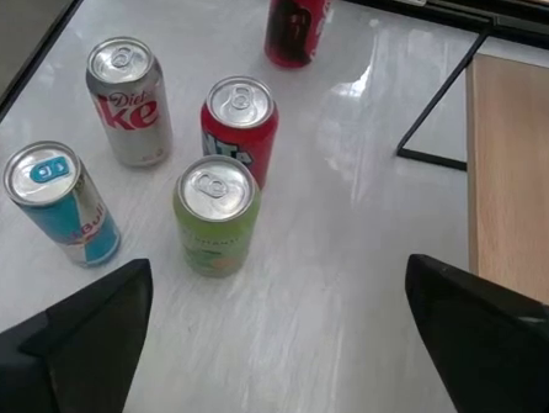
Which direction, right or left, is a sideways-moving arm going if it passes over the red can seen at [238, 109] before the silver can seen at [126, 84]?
left

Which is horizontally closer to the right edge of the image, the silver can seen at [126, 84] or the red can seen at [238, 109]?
the red can

